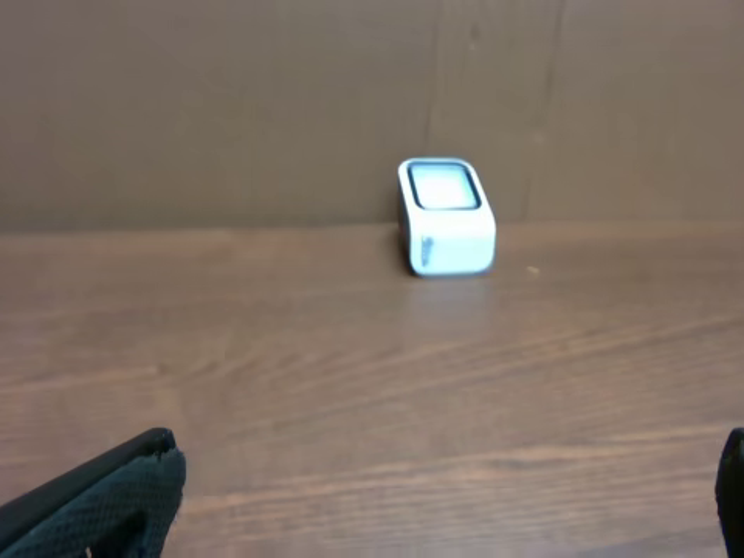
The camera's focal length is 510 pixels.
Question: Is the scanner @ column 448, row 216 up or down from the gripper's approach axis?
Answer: Down

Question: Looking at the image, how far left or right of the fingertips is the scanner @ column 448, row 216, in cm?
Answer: Right by 2.1 cm

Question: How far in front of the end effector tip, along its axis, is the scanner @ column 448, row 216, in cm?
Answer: Around 41.4 cm

